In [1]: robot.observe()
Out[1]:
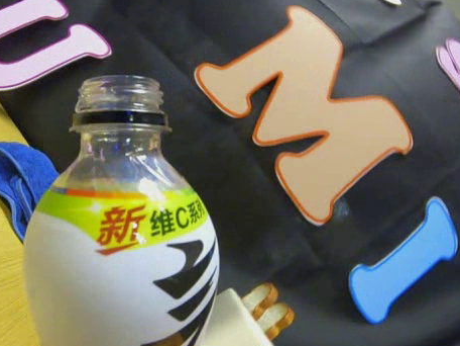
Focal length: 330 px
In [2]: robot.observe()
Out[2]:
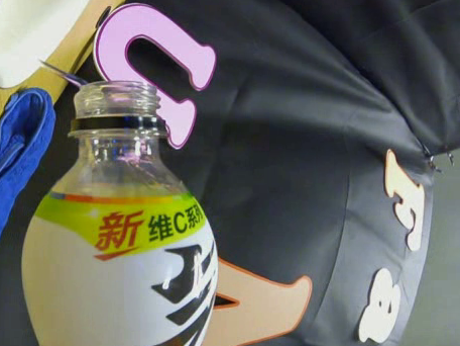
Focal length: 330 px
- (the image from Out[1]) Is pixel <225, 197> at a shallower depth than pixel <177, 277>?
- Nope
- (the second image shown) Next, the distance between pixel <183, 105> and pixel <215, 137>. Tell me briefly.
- Best guess: 4.2 in.
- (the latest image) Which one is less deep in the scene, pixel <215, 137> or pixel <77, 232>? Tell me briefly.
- Pixel <77, 232>, by the look of it.
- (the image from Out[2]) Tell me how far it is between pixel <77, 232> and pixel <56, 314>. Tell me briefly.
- ~1.1 in
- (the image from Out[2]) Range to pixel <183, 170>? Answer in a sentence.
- It's 26.2 in away.
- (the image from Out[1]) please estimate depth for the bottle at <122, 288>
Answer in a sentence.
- It's about 2.6 in away.
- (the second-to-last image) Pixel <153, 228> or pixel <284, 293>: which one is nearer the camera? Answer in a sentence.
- Pixel <153, 228> is nearer.
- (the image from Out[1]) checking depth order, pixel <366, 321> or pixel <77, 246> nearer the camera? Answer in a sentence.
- It looks like pixel <77, 246> is nearer.
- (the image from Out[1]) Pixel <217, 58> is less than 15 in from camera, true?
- Nope
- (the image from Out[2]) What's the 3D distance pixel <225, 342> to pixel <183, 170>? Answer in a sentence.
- I get 16.1 in.
